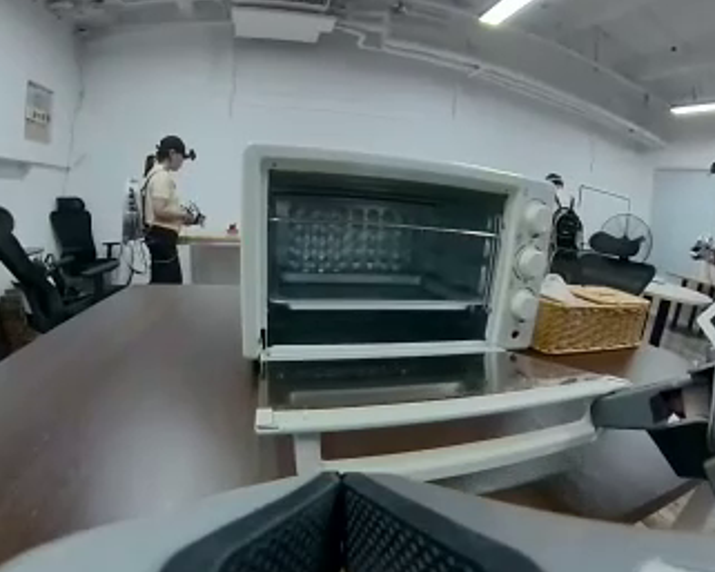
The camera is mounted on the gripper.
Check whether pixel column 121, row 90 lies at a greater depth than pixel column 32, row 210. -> yes
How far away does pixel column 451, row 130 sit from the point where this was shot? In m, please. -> about 3.86 meters
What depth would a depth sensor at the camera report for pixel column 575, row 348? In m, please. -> about 0.55 meters
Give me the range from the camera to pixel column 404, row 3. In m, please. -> about 2.64 meters
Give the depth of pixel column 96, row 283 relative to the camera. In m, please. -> about 1.78 meters
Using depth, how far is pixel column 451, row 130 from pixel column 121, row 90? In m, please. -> about 3.80 meters
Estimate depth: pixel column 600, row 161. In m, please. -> about 4.41 meters
